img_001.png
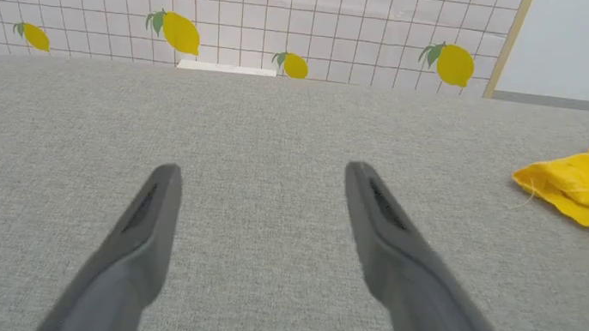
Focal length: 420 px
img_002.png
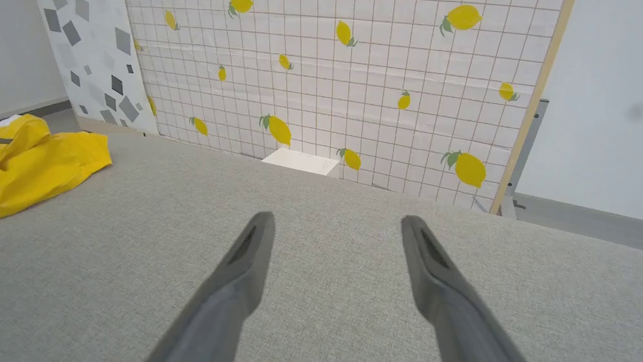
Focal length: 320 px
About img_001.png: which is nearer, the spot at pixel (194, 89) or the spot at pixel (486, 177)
the spot at pixel (486, 177)
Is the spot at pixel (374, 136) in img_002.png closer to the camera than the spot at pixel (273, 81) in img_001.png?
no
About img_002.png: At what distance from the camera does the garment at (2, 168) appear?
35.9 centimeters
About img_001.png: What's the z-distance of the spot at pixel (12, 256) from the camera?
19.5 centimeters
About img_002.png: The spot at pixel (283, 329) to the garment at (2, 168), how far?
38.6 centimeters
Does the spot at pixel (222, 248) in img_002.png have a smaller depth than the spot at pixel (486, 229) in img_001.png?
no
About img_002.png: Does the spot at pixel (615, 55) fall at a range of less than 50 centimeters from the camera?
no
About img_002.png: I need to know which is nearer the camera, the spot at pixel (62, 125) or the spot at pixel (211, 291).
the spot at pixel (211, 291)
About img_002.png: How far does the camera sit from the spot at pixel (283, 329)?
23.4 centimeters
